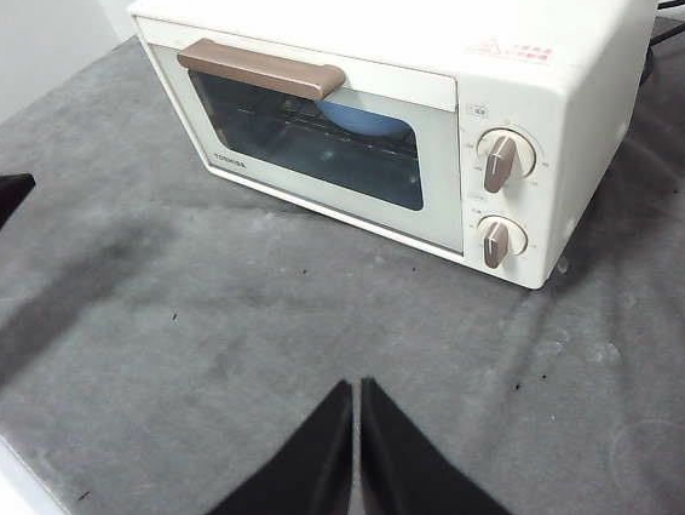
the spot at (340,305) camera depth ... 46.8 cm
depth at the spot at (564,127) ... 29.7 cm
the spot at (404,503) depth (from camera) ... 7.4 cm
closer to viewer the spot at (122,210) vs the spot at (257,10) ... the spot at (257,10)
the spot at (205,61) camera range ... 41.6 cm
sensor-to-spot at (597,366) distance ... 39.1 cm
est. distance the spot at (257,10) to the spot at (597,366) ... 35.4 cm
